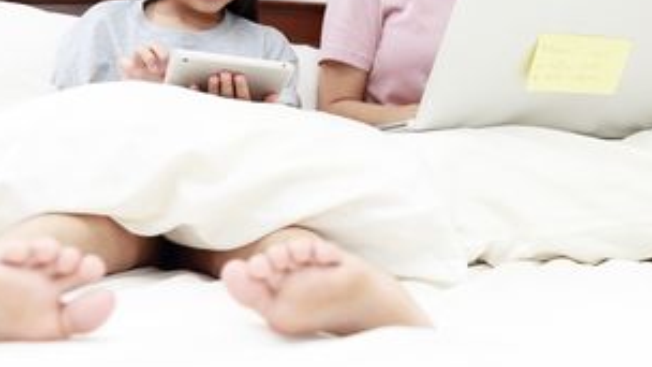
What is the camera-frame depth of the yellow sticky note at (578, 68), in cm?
91.5
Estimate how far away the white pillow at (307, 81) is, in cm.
148.6
